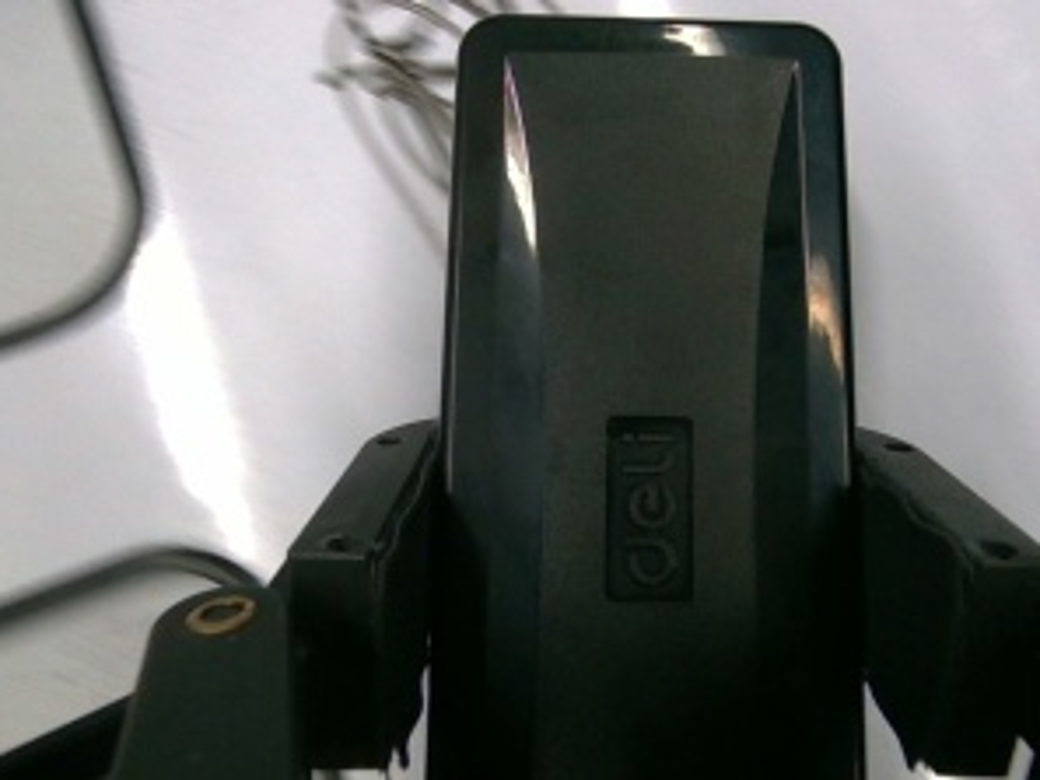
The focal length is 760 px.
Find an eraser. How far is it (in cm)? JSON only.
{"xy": [649, 421], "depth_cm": 7.9}
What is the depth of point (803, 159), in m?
0.083
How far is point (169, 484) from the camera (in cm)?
11.3
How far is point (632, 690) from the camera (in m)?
0.075
